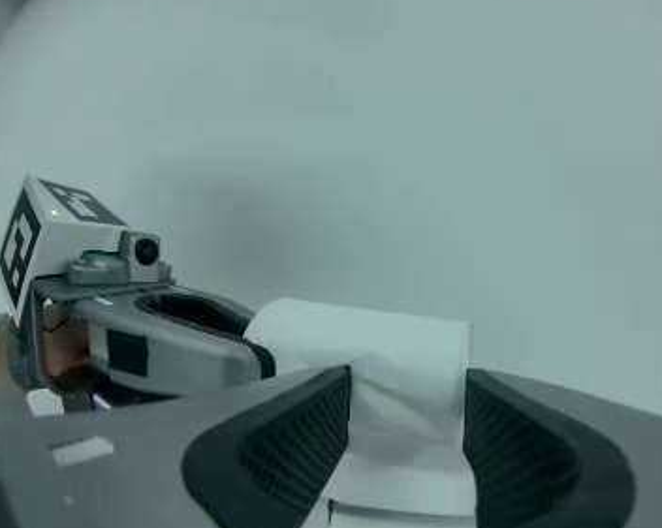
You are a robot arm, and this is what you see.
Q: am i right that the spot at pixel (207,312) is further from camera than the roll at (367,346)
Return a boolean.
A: True
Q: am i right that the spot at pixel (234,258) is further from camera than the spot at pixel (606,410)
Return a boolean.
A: True
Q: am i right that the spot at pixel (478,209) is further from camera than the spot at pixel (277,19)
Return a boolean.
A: False
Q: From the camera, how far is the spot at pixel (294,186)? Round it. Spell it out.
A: Twenty-four centimetres.
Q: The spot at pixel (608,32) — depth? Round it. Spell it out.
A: Sixteen centimetres.
